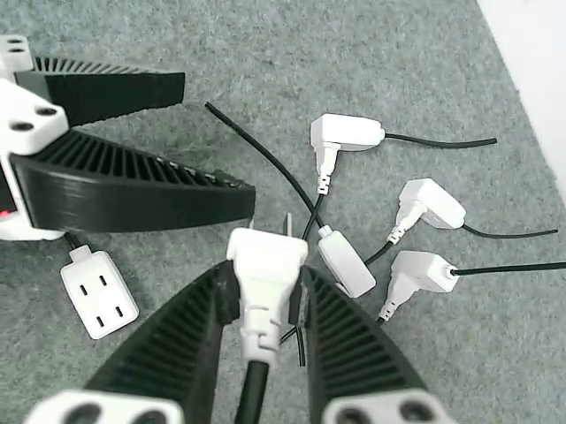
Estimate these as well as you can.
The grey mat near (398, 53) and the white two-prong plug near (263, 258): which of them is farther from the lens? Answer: the grey mat
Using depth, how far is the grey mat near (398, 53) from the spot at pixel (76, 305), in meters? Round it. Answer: approximately 0.32 m
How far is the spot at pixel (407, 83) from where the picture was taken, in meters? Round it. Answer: approximately 0.35 m
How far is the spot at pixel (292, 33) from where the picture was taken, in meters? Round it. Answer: approximately 0.32 m
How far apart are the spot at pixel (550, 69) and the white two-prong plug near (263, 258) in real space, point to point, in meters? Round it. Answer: approximately 0.37 m
